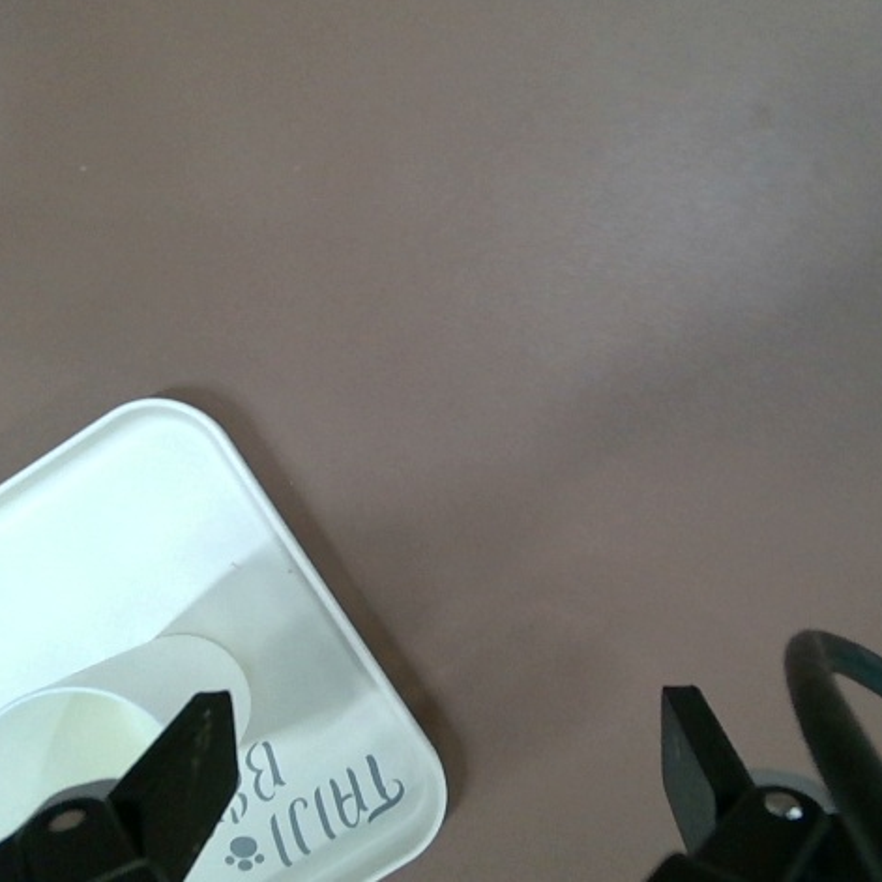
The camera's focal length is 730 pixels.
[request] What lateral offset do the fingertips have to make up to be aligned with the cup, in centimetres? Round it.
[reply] 17 cm left.
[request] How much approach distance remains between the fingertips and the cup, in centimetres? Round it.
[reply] Around 13 cm.
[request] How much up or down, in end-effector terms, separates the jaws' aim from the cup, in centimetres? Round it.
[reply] 8 cm down.
